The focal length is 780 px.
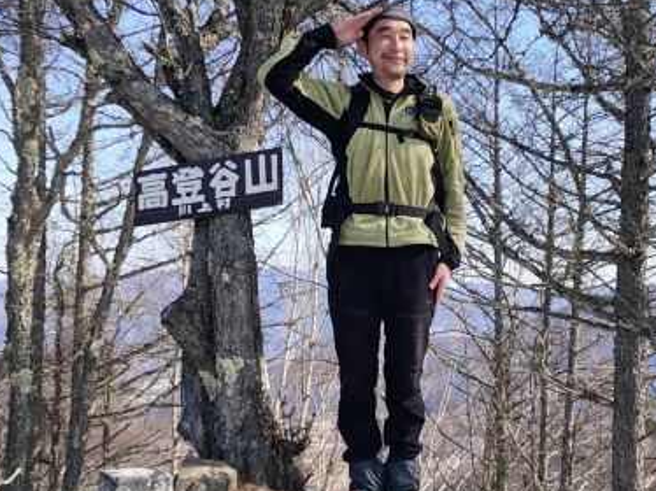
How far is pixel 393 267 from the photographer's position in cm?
403

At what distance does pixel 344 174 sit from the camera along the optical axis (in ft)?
13.4

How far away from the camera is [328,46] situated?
408 centimetres

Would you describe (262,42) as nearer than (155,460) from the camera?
Yes

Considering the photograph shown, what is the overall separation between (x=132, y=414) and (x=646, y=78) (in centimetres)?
1075

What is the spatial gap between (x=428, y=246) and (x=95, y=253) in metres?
11.2

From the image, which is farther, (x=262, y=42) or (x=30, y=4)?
(x=30, y=4)

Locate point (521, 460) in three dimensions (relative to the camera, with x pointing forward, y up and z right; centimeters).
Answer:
(1351, -384, 346)

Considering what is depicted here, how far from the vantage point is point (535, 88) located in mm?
5636

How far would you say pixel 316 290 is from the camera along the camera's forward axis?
49.9ft

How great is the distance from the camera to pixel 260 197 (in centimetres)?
427

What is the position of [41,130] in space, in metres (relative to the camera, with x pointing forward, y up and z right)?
(11.51, 1.57, -3.96)

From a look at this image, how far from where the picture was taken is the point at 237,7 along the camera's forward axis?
4.96 m

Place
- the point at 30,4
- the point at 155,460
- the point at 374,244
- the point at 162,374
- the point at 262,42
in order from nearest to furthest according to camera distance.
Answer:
1. the point at 374,244
2. the point at 262,42
3. the point at 30,4
4. the point at 162,374
5. the point at 155,460

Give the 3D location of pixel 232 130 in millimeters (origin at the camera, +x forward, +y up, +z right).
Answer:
(4769, 667, -551)

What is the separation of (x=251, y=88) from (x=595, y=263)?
4.22 metres

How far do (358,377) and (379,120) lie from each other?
4.35 ft

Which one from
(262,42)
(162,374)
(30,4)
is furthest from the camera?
(162,374)

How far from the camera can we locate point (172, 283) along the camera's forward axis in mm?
23459

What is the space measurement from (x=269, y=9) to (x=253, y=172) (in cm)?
113

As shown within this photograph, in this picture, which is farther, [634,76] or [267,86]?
[634,76]

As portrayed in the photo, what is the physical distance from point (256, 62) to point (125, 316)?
12024mm

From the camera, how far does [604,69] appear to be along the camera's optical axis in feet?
18.1
